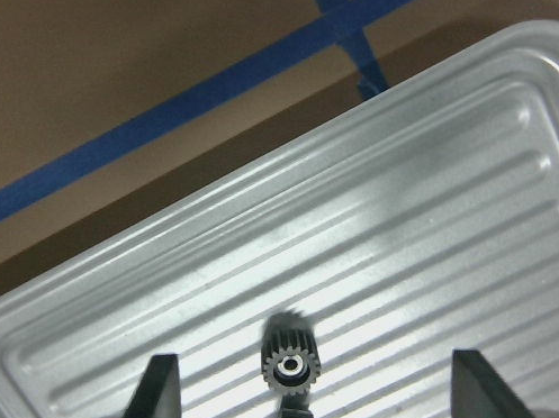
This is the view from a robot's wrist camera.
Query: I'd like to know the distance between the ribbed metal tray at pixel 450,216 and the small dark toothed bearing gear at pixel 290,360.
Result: 7.9 centimeters
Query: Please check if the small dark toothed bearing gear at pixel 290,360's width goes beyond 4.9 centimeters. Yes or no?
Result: no
